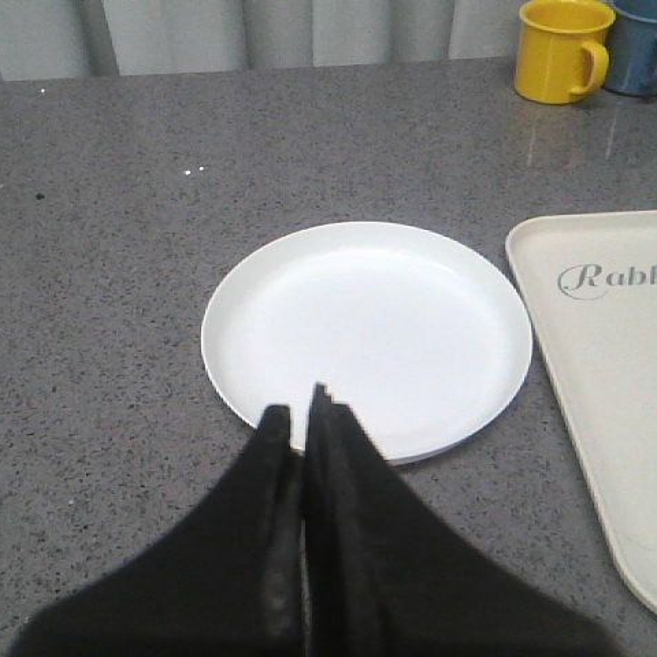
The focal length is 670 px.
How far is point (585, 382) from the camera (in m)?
0.36
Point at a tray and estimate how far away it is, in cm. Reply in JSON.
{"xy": [635, 294], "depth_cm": 40.5}
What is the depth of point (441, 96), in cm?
61.4
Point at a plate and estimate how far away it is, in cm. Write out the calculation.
Position in the image: (386, 314)
Edge pixels: (204, 318), (529, 360)
Size in the image = √((529 − 204)² + (360 − 318)²) = 328 px
Physical size ≈ 18.2 cm
Depth = focal length × physical size ÷ size in the image = 670 × 18.2 ÷ 328 = 37.2 cm
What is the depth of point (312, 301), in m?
0.42
